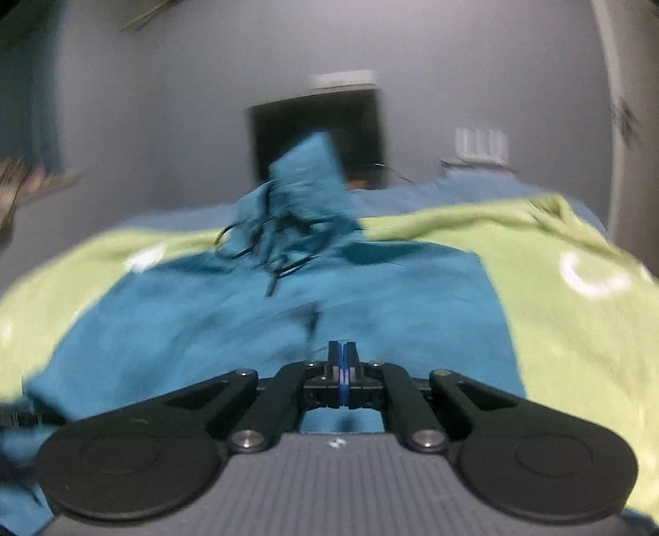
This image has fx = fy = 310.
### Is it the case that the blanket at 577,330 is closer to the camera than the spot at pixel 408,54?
Yes.

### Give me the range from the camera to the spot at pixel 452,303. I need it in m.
0.320 m.

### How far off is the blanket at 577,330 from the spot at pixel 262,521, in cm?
35.6 cm.

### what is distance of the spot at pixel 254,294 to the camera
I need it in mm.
383 mm.

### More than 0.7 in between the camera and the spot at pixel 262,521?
Yes.

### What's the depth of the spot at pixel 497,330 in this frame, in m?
0.283 m.

